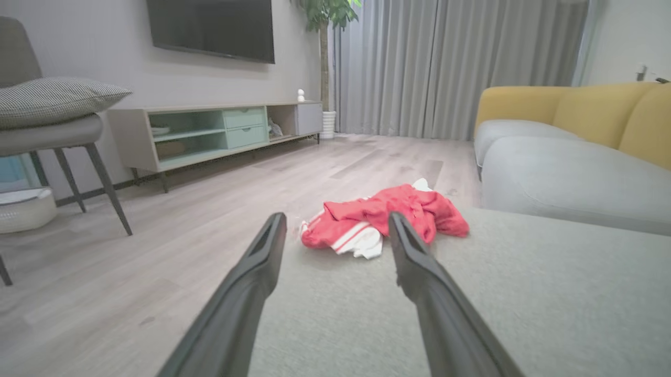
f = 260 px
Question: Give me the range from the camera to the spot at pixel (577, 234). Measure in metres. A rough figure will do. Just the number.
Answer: 0.35

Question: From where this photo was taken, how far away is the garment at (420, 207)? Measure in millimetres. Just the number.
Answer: 356

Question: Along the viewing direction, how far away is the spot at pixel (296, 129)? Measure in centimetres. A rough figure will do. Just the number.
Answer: 271

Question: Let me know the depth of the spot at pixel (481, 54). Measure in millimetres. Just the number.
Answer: 3045

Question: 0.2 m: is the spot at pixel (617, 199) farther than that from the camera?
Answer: yes

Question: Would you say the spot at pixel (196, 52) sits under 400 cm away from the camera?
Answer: yes

